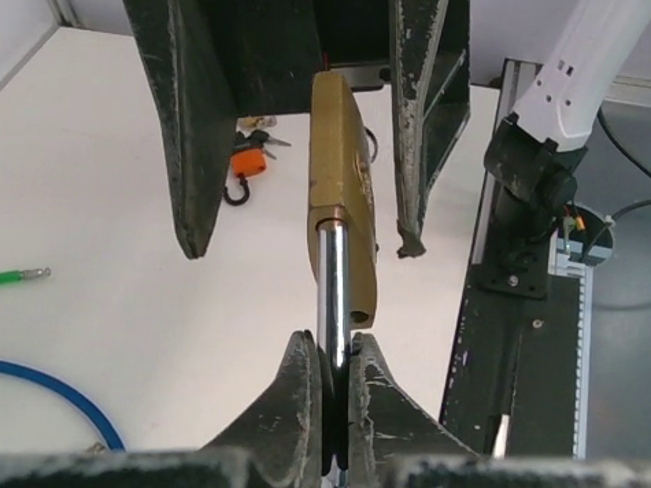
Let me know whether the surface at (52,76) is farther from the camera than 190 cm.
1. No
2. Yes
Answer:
1
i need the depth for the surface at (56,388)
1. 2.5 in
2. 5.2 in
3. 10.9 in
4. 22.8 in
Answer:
4
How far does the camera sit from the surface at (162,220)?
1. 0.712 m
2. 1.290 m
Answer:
1
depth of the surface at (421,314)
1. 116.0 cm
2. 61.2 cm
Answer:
2
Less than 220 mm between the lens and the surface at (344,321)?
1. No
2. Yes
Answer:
2
